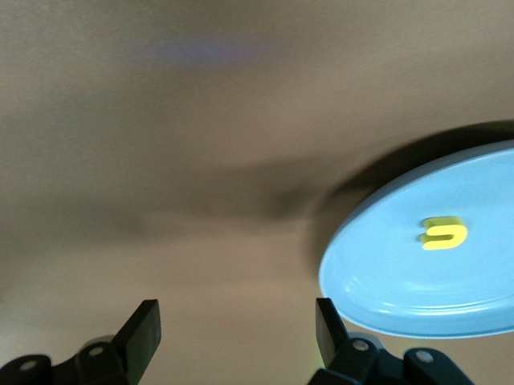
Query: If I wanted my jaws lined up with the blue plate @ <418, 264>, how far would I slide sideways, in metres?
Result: right 0.128m
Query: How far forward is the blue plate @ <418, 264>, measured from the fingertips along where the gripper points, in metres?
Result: 0.061m
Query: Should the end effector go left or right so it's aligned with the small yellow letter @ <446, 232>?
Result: right
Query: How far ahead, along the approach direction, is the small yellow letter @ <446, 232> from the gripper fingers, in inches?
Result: 1.2in
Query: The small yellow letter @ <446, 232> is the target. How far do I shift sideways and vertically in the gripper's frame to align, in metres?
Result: right 0.127m; up 0.033m
